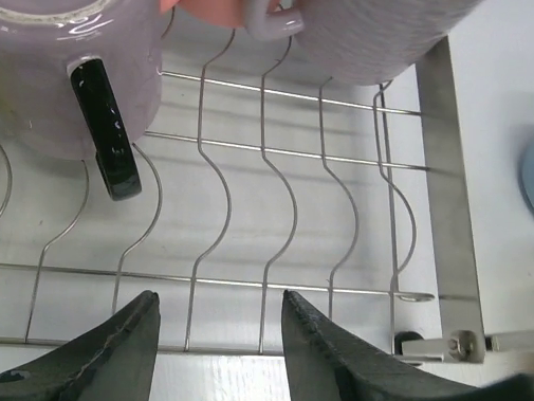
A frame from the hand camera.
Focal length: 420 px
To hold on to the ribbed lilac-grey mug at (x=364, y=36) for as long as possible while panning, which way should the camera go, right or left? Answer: right
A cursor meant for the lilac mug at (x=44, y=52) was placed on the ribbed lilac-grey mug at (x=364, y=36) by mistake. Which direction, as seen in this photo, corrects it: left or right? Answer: left
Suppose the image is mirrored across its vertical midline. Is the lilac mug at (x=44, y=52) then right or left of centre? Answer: right
